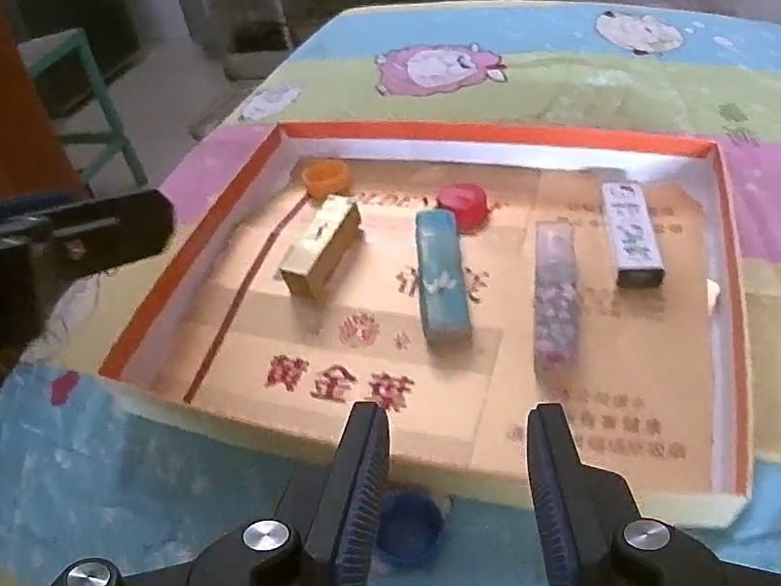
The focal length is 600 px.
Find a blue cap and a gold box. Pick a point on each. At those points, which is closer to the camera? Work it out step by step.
Blue cap: at (411, 527), depth ~ 22.3 cm
Gold box: at (323, 245), depth ~ 32.1 cm
Comparison: 22.3 < 32.1
Answer: blue cap
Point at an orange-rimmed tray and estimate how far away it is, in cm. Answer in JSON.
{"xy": [732, 279], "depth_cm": 27.0}
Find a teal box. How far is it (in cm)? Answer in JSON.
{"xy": [442, 279], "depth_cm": 30.4}
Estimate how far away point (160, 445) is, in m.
0.265
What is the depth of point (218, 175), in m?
0.429
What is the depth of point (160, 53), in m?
2.493
